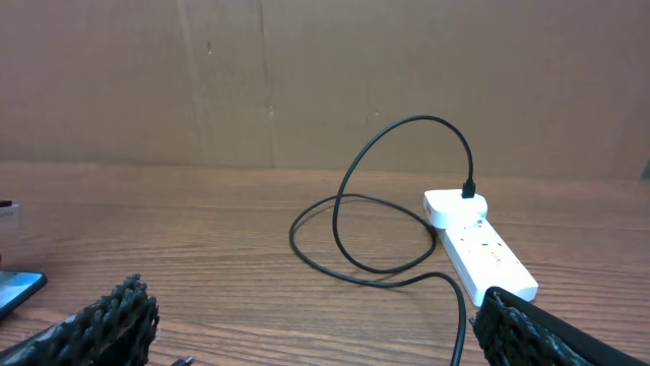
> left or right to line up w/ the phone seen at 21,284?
left
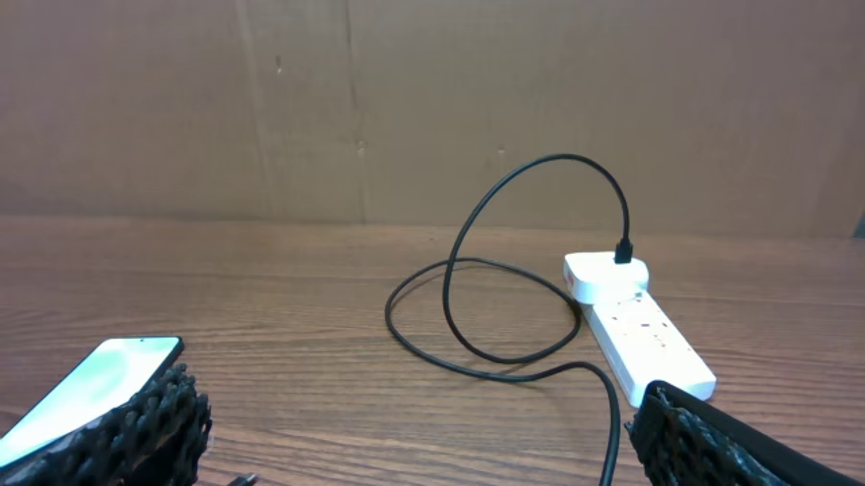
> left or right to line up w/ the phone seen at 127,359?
left
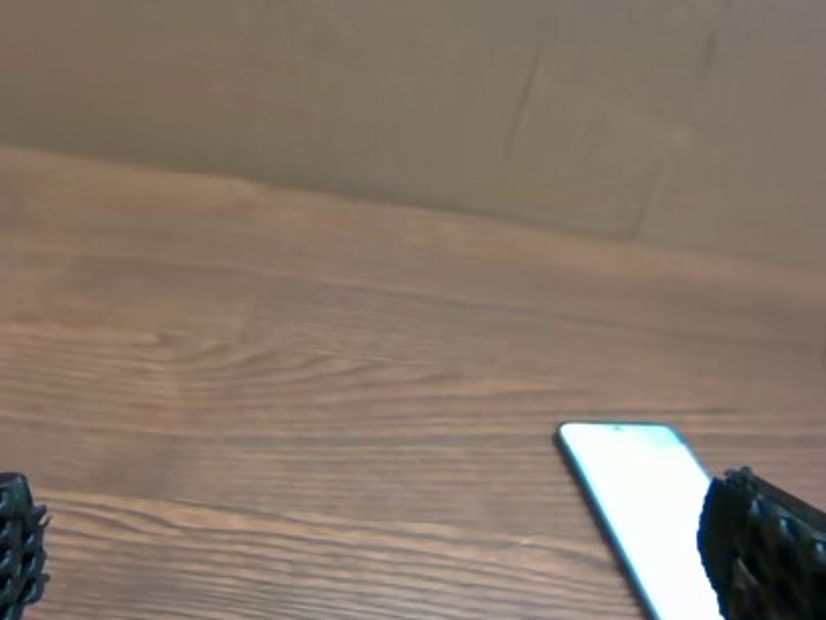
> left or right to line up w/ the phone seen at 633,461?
right
